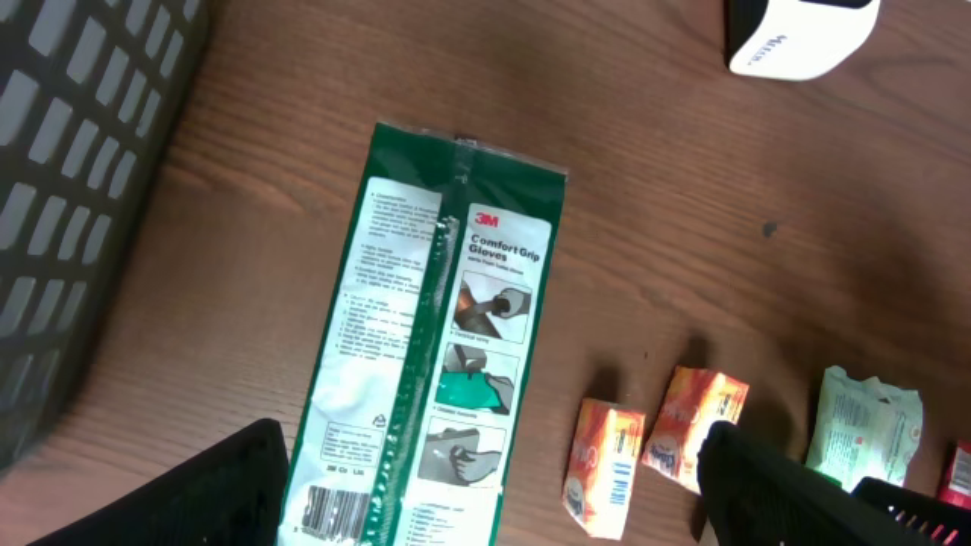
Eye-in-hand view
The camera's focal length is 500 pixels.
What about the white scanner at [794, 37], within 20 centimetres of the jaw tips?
No
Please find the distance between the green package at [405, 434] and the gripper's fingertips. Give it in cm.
23.0
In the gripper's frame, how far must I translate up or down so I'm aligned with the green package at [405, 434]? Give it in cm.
down 15.5
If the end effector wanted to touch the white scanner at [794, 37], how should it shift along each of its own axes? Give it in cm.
right 22.1, then up 7.0, then forward 32.3
